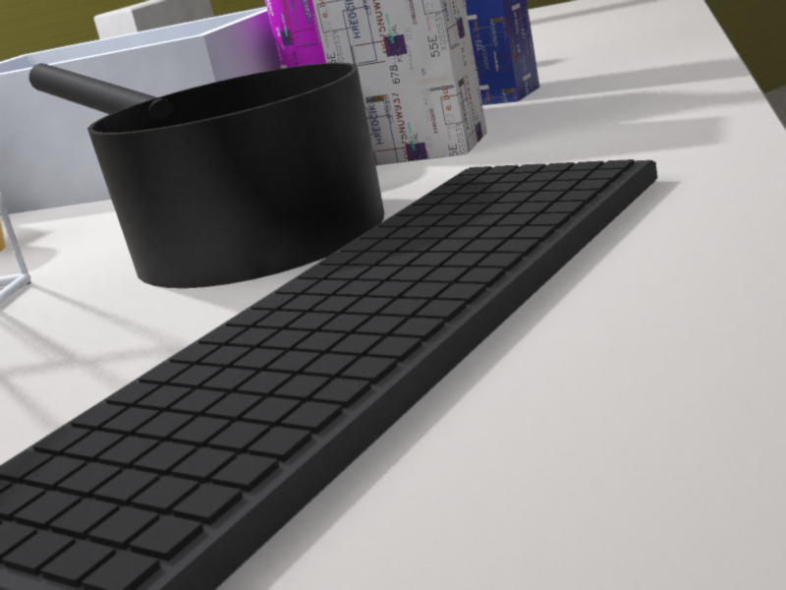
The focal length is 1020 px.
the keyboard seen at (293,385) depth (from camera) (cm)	39.7
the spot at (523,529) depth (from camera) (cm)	30.6
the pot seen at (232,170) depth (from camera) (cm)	56.7
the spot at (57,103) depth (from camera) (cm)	86.2
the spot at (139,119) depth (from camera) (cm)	68.5
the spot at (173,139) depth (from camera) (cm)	56.1
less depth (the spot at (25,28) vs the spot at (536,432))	spot at (536,432)
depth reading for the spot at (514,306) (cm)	46.1
